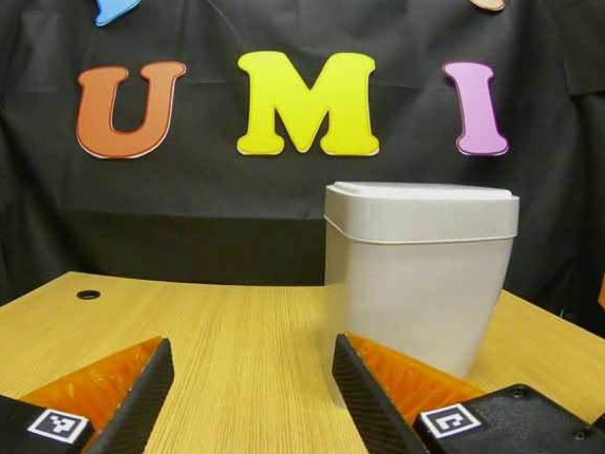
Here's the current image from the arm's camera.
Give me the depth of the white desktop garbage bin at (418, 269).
27.1 cm.
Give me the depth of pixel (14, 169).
58.2 cm.
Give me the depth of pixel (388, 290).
27.5 cm.
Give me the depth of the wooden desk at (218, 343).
44.3 cm.
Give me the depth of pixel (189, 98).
67.2 cm.
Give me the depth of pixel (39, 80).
56.1 cm.
